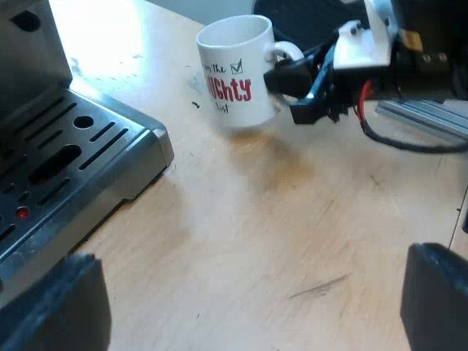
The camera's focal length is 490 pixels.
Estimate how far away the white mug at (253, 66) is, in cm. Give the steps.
Physical size ≈ 11.6 cm
Opposite edges: (241, 16), (266, 119)
Size in pixels = √((266 - 241)² + (119 - 16)²) = 106 px
Depth = focal length · physical size / size in pixels = 490 · 11.6 / 106 = 53.6 cm
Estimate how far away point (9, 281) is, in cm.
36.8
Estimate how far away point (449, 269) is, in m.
0.099
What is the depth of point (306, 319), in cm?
42.6
